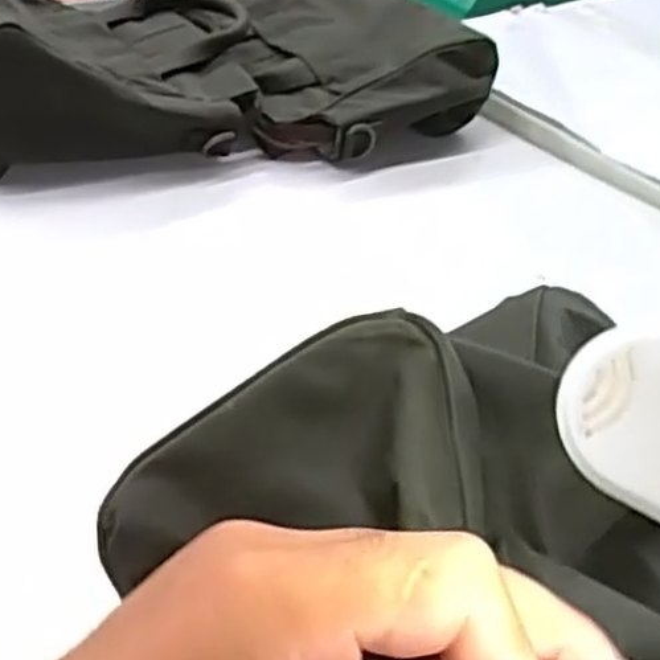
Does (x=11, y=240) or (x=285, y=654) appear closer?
(x=285, y=654)

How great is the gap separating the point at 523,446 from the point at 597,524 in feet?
0.109

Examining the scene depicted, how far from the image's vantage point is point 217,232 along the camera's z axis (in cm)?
60.8

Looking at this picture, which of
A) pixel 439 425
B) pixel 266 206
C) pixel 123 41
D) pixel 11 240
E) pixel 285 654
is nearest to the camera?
pixel 285 654

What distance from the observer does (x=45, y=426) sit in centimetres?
57.3

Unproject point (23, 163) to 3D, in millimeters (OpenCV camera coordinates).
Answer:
(-204, -111, 576)

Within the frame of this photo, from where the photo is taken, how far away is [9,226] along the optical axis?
0.567m

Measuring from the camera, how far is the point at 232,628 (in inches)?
6.79

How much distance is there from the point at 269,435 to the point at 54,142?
0.375m

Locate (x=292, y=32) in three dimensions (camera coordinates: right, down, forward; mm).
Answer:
(-32, -258, 764)

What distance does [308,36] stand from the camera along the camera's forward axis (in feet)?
2.480

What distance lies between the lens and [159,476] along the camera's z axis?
26.0cm

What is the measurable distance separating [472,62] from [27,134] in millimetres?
351

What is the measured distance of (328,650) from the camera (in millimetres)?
175

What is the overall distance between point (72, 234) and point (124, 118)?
0.276ft

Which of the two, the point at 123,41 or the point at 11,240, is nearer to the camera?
the point at 11,240

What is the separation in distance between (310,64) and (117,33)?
157 mm

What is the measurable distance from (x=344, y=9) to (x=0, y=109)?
0.371 metres

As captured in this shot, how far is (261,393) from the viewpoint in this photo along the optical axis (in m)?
0.258

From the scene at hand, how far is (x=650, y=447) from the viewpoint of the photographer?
0.387ft

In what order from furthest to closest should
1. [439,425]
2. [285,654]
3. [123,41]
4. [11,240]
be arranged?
[123,41], [11,240], [439,425], [285,654]

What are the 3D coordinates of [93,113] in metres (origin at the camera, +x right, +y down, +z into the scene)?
(-0.151, -0.139, 0.556)
